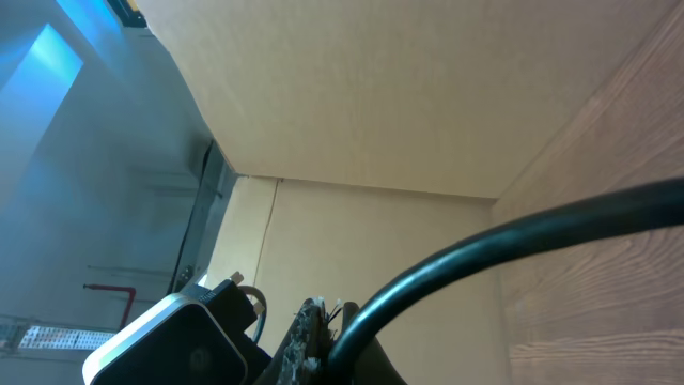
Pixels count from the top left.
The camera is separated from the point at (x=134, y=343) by 11.9 cm.
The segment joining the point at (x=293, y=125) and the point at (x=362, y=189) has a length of 40.6 cm.
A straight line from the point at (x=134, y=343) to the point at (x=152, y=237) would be 464.2 cm long.
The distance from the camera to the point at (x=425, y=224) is 104.6 cm.
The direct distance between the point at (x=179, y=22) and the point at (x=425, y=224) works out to 80.5 cm.
